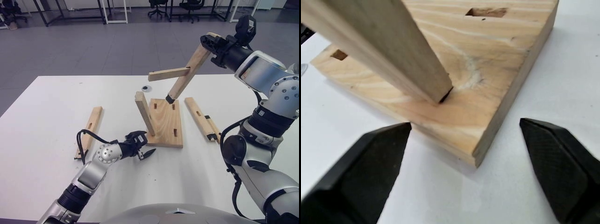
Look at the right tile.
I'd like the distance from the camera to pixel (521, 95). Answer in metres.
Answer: 0.118 m
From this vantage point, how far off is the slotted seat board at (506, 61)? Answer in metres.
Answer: 0.091 m
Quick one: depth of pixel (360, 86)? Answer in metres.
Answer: 0.129 m
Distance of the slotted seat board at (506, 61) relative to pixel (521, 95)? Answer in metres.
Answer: 0.038 m
